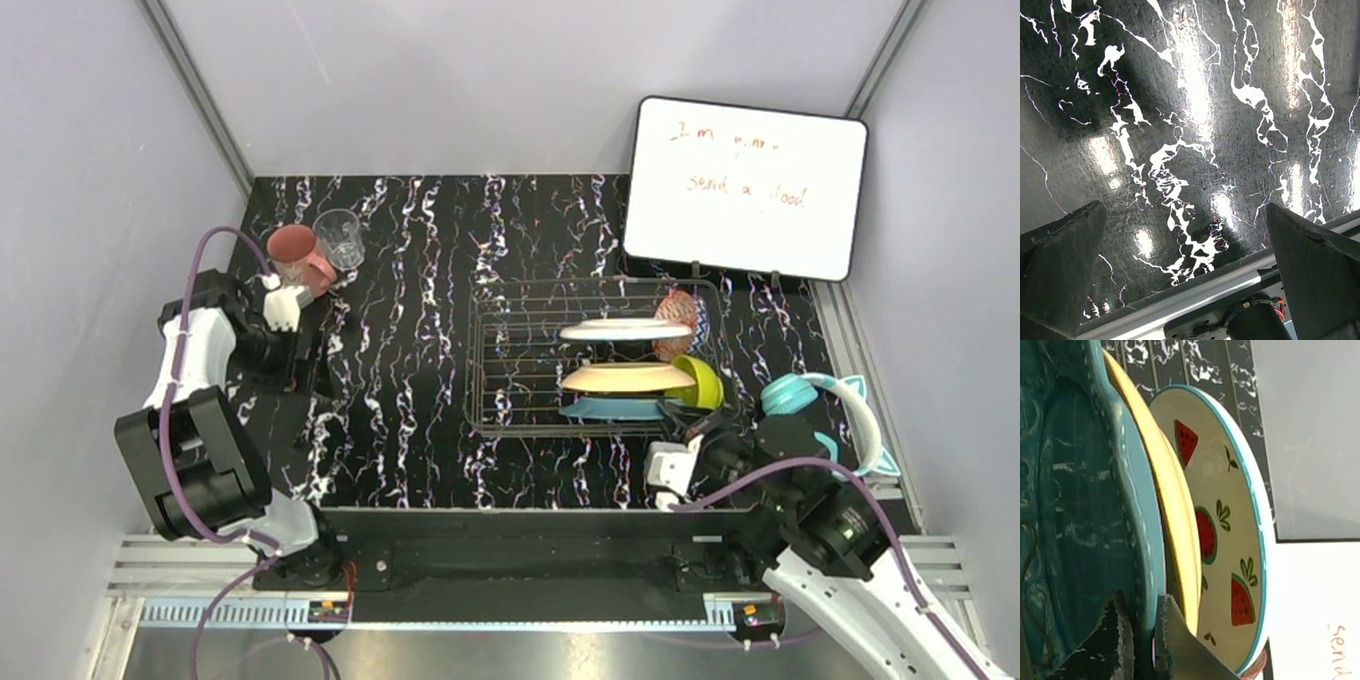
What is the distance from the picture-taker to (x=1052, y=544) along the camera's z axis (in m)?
0.192

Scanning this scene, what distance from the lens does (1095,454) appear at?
0.158 m

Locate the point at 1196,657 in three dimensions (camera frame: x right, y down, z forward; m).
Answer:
(0.001, 0.029, 0.090)

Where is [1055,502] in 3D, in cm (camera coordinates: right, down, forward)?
(-5.6, -0.3, 18.8)

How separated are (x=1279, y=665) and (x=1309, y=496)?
0.298 meters

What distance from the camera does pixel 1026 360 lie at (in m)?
0.188

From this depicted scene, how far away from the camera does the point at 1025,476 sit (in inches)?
7.95

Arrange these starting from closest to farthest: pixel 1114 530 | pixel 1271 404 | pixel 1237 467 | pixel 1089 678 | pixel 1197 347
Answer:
pixel 1089 678 < pixel 1114 530 < pixel 1237 467 < pixel 1197 347 < pixel 1271 404

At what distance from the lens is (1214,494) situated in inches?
10.94

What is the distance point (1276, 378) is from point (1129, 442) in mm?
692

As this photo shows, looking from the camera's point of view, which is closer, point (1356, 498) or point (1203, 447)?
point (1203, 447)

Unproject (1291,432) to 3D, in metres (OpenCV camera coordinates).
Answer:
(0.160, -0.123, 0.758)

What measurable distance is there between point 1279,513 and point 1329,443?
13.2 cm

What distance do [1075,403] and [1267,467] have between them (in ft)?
2.082

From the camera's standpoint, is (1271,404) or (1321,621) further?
(1271,404)

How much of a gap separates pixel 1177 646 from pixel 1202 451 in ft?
0.667

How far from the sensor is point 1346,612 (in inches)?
23.65

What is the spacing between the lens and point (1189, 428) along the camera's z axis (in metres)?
0.301

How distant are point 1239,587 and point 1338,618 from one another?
15.06 inches

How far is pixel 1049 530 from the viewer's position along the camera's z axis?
7.59 inches

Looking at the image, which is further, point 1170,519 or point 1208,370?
point 1208,370

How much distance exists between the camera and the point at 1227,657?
0.912 feet

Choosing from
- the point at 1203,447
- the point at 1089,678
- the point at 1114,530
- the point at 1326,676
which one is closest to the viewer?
the point at 1089,678
